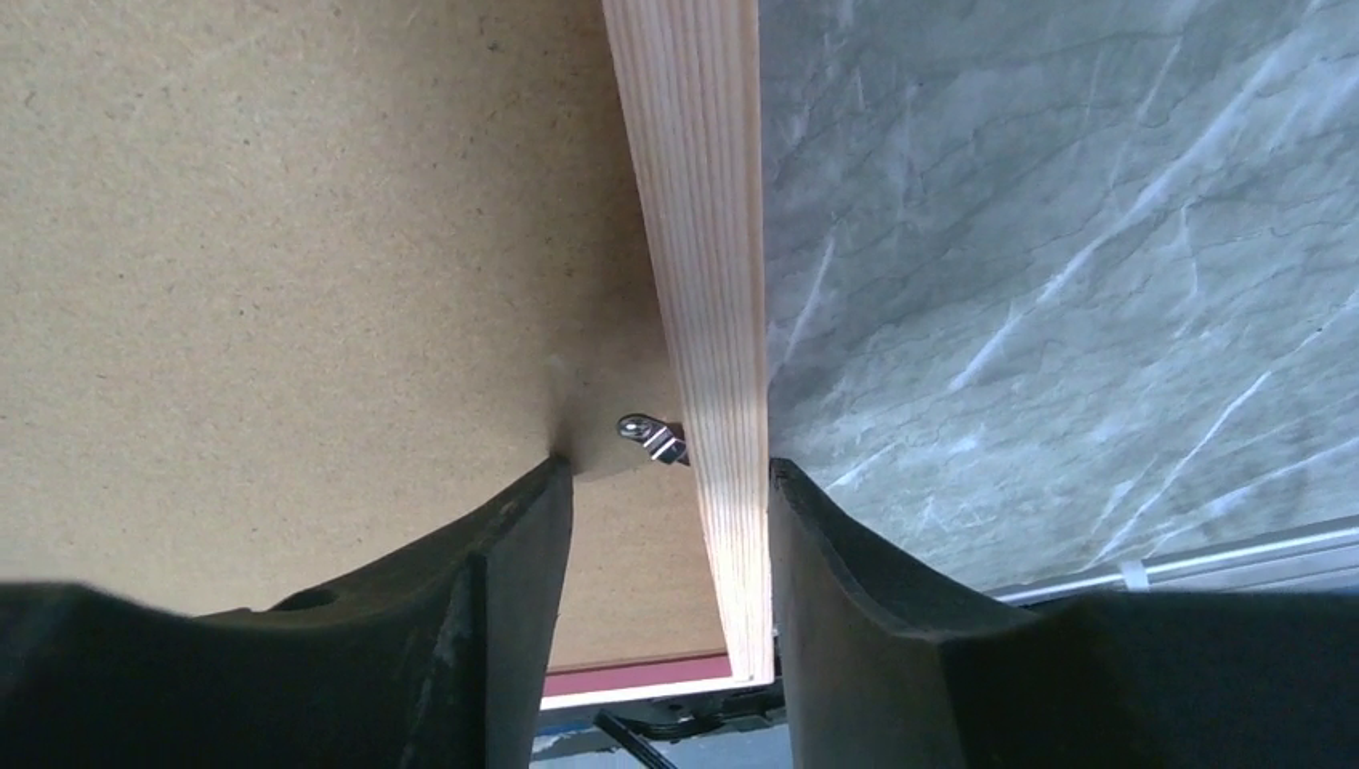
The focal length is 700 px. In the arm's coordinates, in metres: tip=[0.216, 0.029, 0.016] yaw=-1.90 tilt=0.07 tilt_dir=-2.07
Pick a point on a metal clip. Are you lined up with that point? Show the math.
Metal clip: at (643, 428)
Where the gripper would land: (664, 449)
Offset right in the picture ≈ -0.004 m
Offset up in the picture ≈ 0.008 m
Picture right, in the arm's axes = (cos(yaw), sin(yaw)) = (cos(-1.90), sin(-1.90)) = (-0.323, -0.946)
Picture up, in the arm's axes = (-sin(yaw), cos(yaw)) = (0.946, -0.323)
Move = offset right × picture right + offset up × picture up = -0.004 × (-0.323, -0.946) + 0.008 × (0.946, -0.323) = (0.009, 0.001) m
Goal = tip + move = (0.216, 0.029) + (0.009, 0.001) = (0.225, 0.030) m
Distance to move = √(0.009² + 0.001²) = 0.009 m
Lined up (within 0.02 m)? 0.009 < 0.02, so yes
